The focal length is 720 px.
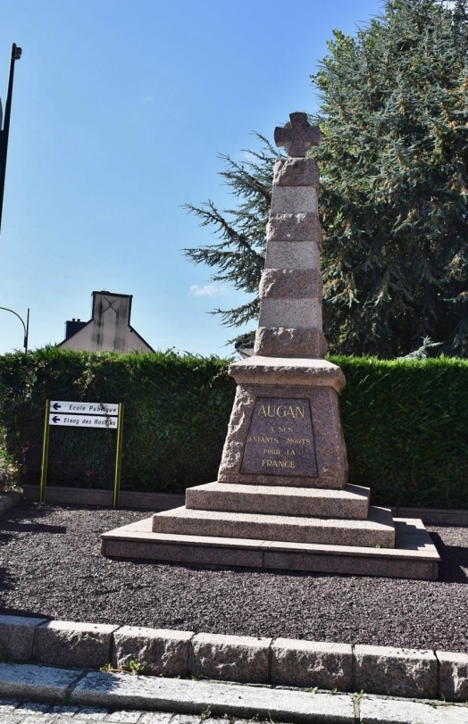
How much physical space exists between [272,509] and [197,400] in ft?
13.1

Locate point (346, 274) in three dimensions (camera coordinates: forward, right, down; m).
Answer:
(16.88, 2.65, -2.05)

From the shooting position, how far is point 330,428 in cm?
738

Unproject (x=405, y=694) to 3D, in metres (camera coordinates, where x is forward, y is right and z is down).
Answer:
(4.23, 1.01, 1.96)

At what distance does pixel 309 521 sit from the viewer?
6.72 meters

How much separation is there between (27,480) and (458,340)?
9.44m

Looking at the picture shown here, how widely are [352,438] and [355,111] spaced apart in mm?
10318

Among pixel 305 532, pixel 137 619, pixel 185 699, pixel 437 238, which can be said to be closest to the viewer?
pixel 185 699

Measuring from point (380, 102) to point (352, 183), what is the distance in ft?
9.39

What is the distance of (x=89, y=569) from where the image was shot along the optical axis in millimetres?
6231

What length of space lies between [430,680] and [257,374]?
3.87 metres

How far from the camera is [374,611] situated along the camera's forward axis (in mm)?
5144

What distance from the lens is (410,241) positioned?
16638mm

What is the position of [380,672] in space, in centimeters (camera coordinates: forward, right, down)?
(426, 87, 185)

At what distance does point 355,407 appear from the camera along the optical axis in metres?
10.4

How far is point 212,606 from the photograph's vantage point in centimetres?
522

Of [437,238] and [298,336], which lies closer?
[298,336]

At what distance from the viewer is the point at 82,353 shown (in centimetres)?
1130

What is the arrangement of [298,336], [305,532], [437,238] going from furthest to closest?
[437,238] → [298,336] → [305,532]

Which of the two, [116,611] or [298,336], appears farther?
[298,336]

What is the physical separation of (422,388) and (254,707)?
692cm

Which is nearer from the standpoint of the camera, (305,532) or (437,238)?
(305,532)

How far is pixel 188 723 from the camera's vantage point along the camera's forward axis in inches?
155
